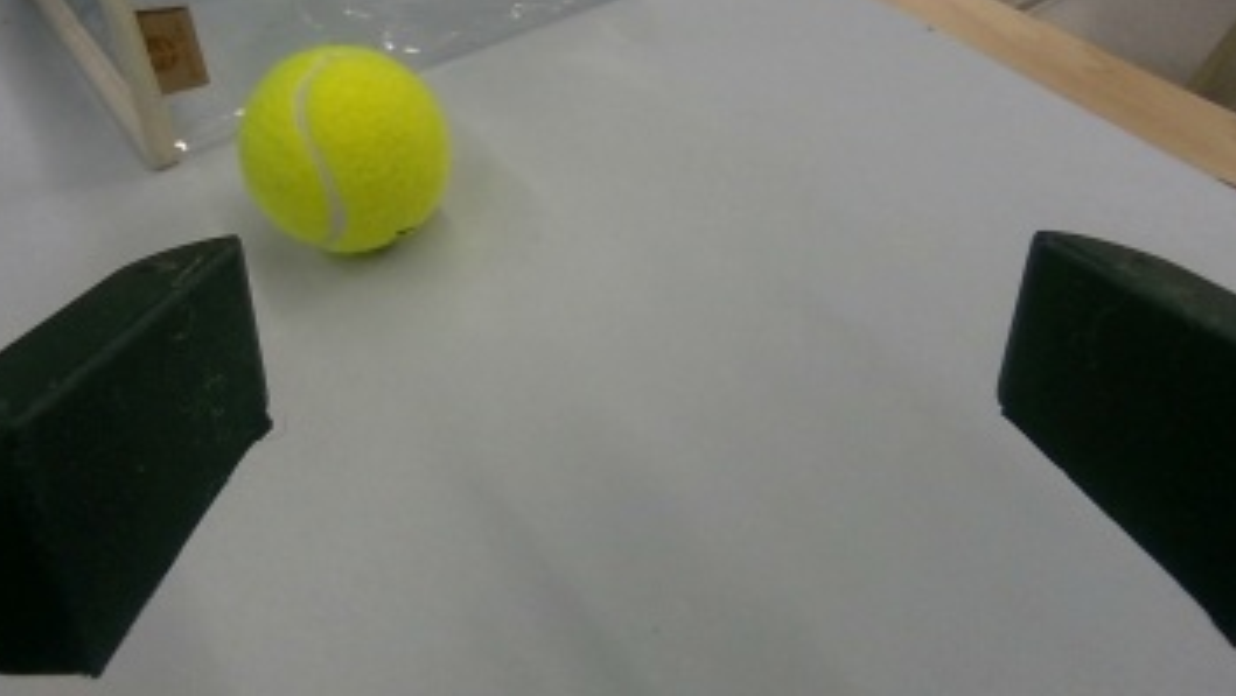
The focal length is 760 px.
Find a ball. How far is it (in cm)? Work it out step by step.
Location: (348, 152)
Edges: (239, 150), (449, 150)
Span in pixels = 449 - 239 = 210 px
Actual span ≈ 6.2 cm
Depth = focal length · actual span / span in pixels = 760 · 6.2 / 210 = 22.4 cm
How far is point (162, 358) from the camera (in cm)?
6.8
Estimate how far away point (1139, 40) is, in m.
1.678
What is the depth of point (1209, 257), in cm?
27.9
